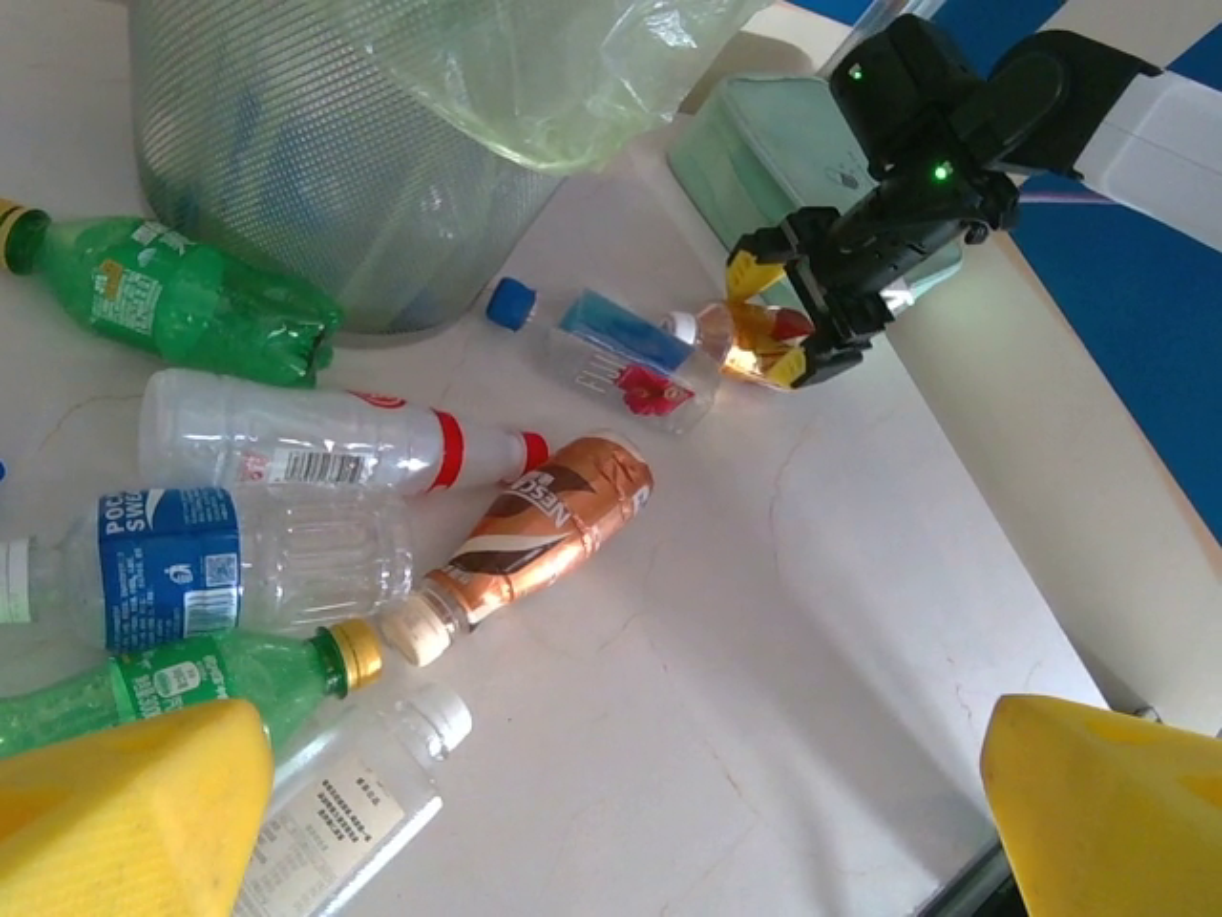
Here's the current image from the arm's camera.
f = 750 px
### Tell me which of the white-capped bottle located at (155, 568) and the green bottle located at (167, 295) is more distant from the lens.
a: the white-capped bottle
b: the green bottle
b

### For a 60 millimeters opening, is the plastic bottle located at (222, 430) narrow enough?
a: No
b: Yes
b

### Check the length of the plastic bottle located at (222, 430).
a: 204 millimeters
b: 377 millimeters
a

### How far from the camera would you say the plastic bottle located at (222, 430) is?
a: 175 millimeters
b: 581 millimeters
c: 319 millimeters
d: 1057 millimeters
c

